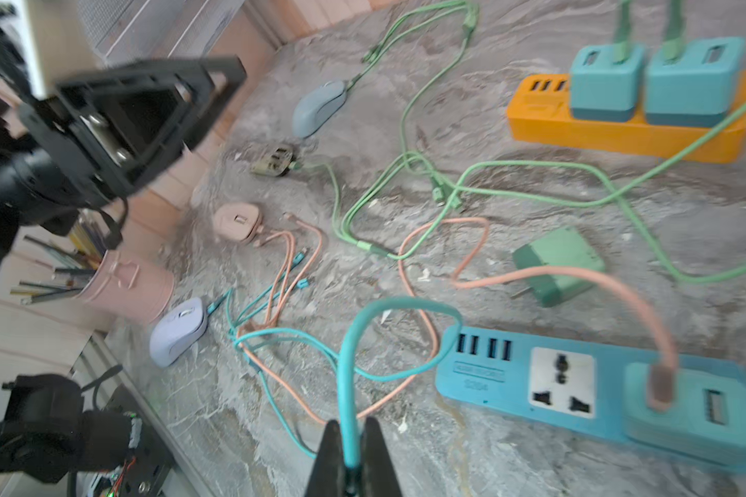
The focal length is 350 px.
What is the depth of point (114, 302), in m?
0.527
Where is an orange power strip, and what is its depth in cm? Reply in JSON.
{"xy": [540, 118], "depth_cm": 30.3}
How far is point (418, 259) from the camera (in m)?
0.346
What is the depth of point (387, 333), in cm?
32.7
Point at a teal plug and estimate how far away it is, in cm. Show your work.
Position in the image: (709, 428)
Opposite edges: (684, 453), (702, 371)
Apparent size = √((702 − 684)² + (453 − 371)²) = 84 px
True size ≈ 3.9 cm
Depth = focal length × true size ÷ apparent size = 350 × 3.9 ÷ 84 = 16.2 cm
